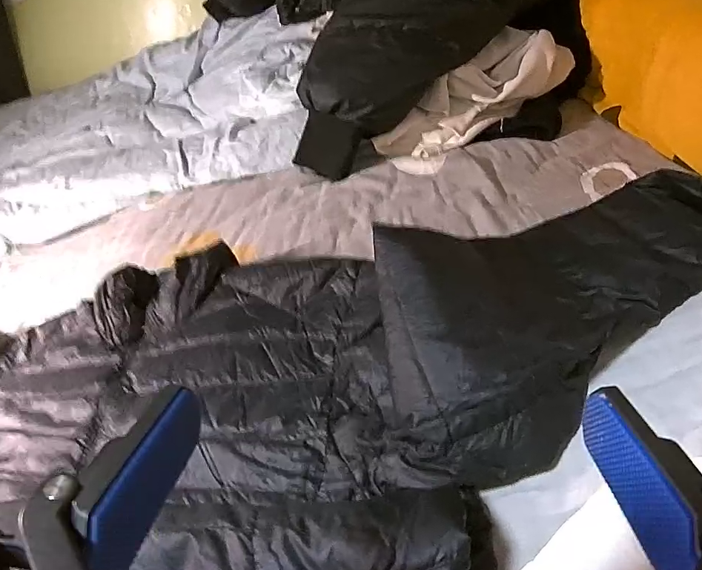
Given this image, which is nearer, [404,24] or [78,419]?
[78,419]

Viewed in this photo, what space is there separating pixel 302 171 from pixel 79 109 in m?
0.646

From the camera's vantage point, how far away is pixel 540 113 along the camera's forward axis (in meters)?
0.605

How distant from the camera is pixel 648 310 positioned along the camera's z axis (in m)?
0.267

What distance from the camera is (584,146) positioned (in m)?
0.547

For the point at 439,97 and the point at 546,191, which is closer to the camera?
the point at 546,191

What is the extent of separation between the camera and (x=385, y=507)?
0.177 metres

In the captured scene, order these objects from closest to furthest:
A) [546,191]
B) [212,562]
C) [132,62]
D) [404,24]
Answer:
1. [212,562]
2. [546,191]
3. [404,24]
4. [132,62]

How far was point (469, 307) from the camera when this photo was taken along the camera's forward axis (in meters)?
0.257

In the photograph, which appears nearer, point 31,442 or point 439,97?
point 31,442

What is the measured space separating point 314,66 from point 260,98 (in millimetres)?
181

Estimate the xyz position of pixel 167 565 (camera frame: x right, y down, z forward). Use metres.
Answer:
(-0.092, 0.138, 0.180)

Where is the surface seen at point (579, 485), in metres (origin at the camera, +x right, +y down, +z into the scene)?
(0.118, 0.109, 0.203)

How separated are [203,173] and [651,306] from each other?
0.657 m

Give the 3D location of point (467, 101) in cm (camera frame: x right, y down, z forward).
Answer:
(16.4, -26.2, 59.9)

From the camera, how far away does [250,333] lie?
365mm

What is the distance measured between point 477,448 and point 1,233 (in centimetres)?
93.3

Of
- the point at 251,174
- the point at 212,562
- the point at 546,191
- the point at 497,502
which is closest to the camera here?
the point at 212,562

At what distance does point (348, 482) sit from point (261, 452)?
0.201 ft

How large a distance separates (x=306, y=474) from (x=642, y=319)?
0.239m

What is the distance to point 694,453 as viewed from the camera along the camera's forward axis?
18.8cm

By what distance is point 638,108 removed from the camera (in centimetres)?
49.5

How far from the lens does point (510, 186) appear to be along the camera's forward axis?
0.496 metres
